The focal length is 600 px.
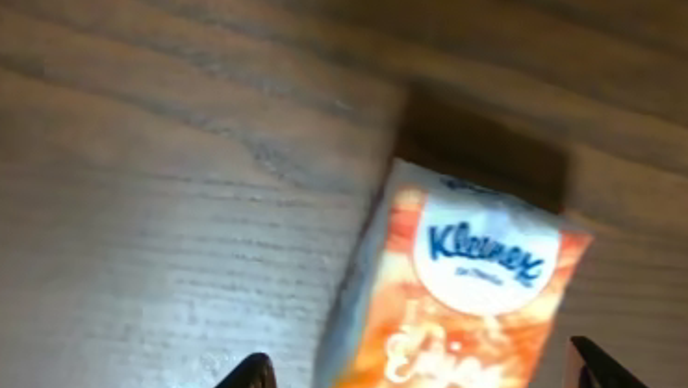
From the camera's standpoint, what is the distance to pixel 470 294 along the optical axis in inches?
5.63

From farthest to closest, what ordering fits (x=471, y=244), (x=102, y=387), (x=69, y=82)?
(x=102, y=387), (x=69, y=82), (x=471, y=244)

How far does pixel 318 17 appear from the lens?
0.159m

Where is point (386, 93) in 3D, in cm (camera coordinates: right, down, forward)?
(1.2, -2.7, 16.4)

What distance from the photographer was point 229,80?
162mm

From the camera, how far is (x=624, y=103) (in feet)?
0.542

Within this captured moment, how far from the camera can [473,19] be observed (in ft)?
0.523

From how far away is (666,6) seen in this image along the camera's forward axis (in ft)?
0.522

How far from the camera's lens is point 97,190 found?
0.169 m

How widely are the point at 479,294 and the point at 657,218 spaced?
0.071 metres

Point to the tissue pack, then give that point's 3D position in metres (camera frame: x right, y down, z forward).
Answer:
(453, 320), at (0.027, 0.030, 0.144)

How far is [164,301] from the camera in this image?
0.177 meters

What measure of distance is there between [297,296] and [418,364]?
4.5 cm

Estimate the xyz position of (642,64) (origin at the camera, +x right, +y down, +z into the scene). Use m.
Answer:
(0.085, -0.037, 0.163)

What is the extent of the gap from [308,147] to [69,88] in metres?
0.063

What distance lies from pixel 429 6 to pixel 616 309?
4.25 inches

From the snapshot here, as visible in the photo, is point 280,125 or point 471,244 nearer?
point 471,244

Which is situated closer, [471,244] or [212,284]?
[471,244]
